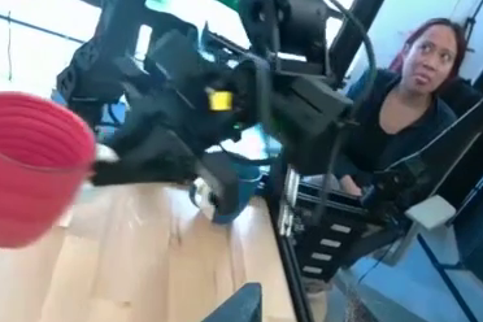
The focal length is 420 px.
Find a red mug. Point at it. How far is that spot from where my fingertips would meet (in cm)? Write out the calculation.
Where the fingertips would meet: at (302, 298), depth ≈ 11.0 cm
Red mug: at (27, 142), depth ≈ 33.2 cm
Ahead = object depth − fingertip depth = 33.2 − 11.0 = 22.2 cm
Right of the fingertips ≈ -19.8 cm
Down from the fingertips ≈ -8.5 cm
Straight-line distance = √(ahead² + right² + down²) = √(22.2² + (-19.8)² + (-8.5)²) = 30.9 cm
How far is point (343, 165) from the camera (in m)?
1.579
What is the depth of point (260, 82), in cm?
35.8
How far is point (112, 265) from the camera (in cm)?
55.7
